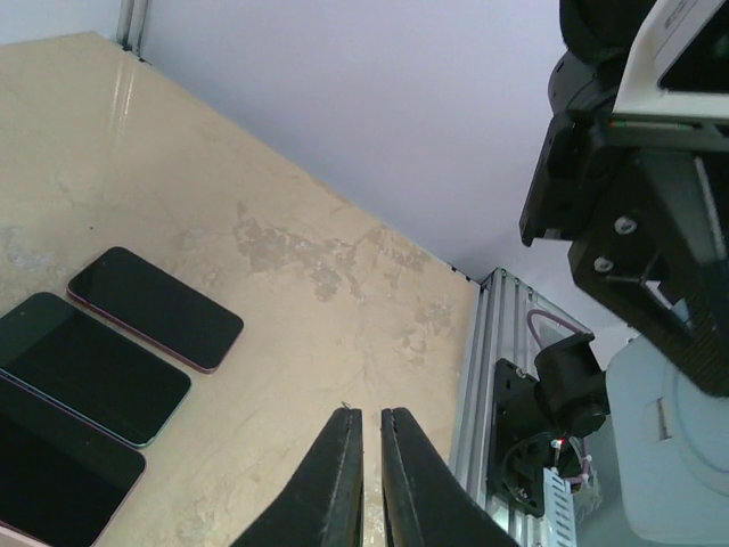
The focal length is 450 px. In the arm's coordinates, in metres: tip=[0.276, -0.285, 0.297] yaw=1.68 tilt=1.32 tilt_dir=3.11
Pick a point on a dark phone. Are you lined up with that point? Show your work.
Dark phone: at (66, 475)
Where the gripper would land if it went straight down: below the picture
Error right in the picture ≈ -0.085 m
Error up in the picture ≈ 0.078 m
Picture right, in the arm's axes = (cos(yaw), sin(yaw)) = (cos(1.68), sin(1.68)) = (-0.109, 0.994)
Picture up, in the arm's axes = (-sin(yaw), cos(yaw)) = (-0.994, -0.109)
Move = error right × picture right + error up × picture up = -0.085 × (-0.109, 0.994) + 0.078 × (-0.994, -0.109) = (-0.068, -0.093) m
New position = tip + move = (0.276, -0.285) + (-0.068, -0.093) = (0.208, -0.378) m
Length of the move = √((-0.068)² + (-0.093)²) = 0.115 m
Lined up (within 0.02 m)? 0.115 ≥ 0.02, so no
